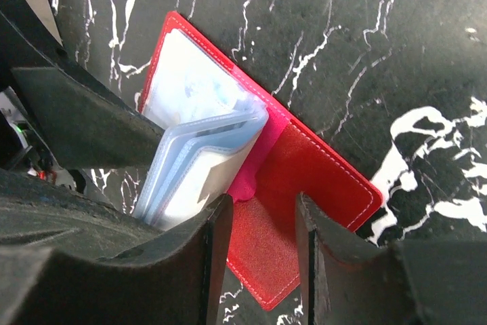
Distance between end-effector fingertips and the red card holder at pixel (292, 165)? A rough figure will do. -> 1 in
